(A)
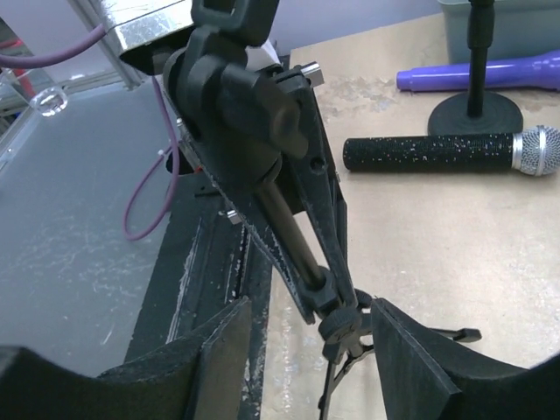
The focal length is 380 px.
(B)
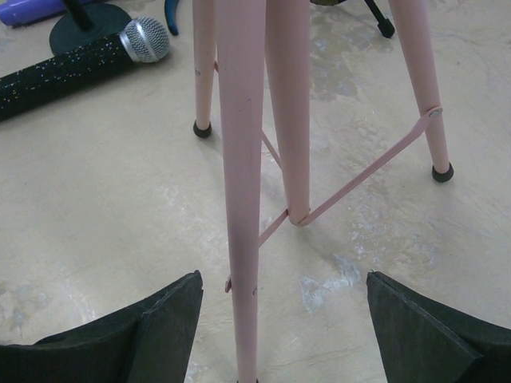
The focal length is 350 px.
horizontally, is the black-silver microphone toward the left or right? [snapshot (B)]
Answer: left
